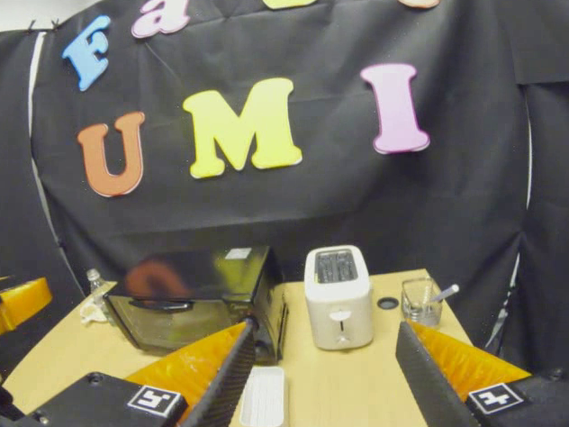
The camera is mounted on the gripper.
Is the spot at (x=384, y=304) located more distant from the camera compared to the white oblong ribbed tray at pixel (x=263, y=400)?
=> yep
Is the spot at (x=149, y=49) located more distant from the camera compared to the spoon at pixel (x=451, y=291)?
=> yep
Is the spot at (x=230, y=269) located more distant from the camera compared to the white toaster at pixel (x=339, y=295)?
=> yep
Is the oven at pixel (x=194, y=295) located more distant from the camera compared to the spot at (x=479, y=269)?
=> nope
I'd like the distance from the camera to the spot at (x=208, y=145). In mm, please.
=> about 879 millimeters
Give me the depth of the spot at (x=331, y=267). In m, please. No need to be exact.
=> about 0.60 meters
